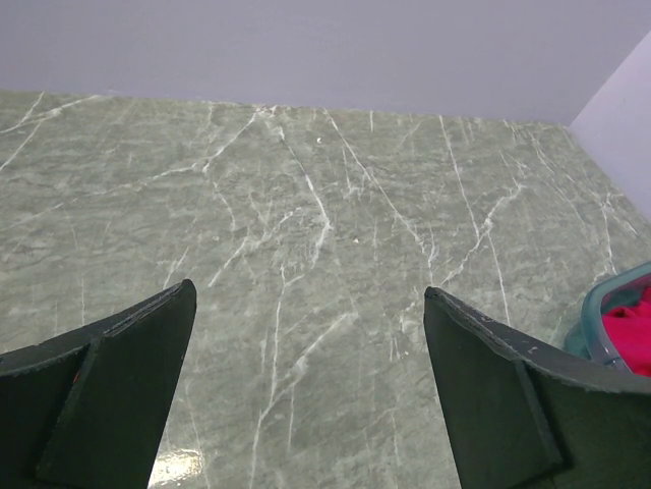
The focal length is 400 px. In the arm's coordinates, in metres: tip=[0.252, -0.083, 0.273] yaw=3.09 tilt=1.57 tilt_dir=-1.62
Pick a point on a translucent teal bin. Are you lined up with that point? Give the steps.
Translucent teal bin: pixel (588, 341)
Where the gripper would land if lowered vertically: (242, 452)
Gap right in the picture ≈ 0.352 m
Gap up in the picture ≈ 0.119 m
Picture right, in the arm's axes = (cos(yaw), sin(yaw)) = (cos(3.09), sin(3.09)) = (-0.999, 0.052)
Picture up, in the arm's axes = (-sin(yaw), cos(yaw)) = (-0.052, -0.999)
Move = gap right · picture right + gap up · picture up = 0.352 · (-0.999, 0.052) + 0.119 · (-0.052, -0.999) = (-0.358, -0.101) m
Goal = tip + move = (0.252, -0.083) + (-0.358, -0.101) = (-0.106, -0.184) m
Length of the move = √((-0.358)² + (-0.101)²) = 0.372 m
Lined up (within 0.02 m)? 0.372 ≥ 0.02, so no
